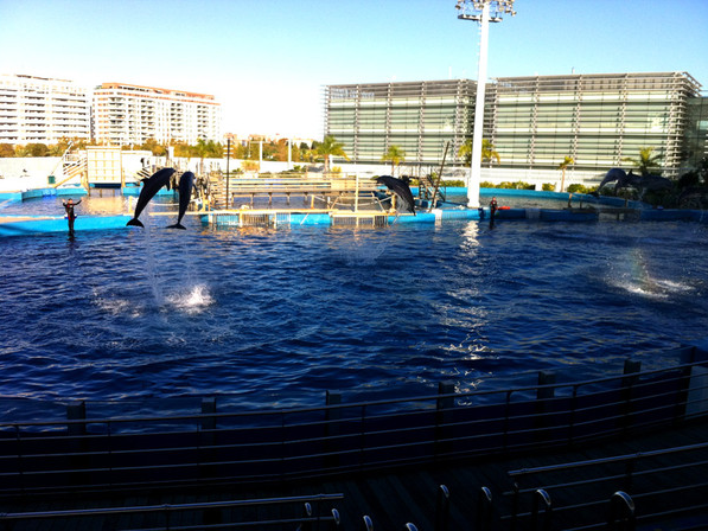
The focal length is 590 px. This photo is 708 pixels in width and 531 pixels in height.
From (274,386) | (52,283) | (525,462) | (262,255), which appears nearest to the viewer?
(525,462)

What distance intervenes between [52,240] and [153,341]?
21710 mm

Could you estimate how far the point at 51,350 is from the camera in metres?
15.4

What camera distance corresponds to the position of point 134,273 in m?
24.8

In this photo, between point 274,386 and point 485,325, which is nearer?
point 274,386

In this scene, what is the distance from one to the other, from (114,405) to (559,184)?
71.7 meters

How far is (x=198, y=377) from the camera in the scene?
13.7m

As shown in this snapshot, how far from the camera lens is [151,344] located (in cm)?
1572

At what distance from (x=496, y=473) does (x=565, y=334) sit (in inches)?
431

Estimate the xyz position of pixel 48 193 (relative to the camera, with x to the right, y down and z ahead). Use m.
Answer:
(-28.91, -6.78, 55.82)

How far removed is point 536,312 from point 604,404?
11.1m

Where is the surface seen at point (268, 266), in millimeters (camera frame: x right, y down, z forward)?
(-3928, 28, 27184)

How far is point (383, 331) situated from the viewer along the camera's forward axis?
17.6m

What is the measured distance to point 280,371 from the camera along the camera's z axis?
14.3 metres

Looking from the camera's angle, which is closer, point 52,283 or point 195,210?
point 52,283

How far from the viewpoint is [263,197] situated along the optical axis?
215 ft

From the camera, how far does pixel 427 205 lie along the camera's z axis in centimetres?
5088

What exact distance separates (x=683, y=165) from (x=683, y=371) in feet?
241

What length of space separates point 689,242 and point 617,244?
5.19 meters

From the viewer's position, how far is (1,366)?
46.8ft

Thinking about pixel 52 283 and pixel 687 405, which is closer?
pixel 687 405

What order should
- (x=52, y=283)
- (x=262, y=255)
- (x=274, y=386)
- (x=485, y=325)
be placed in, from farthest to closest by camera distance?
1. (x=262, y=255)
2. (x=52, y=283)
3. (x=485, y=325)
4. (x=274, y=386)

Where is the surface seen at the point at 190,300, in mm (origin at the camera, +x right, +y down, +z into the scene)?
(-5617, 1201, 20276)
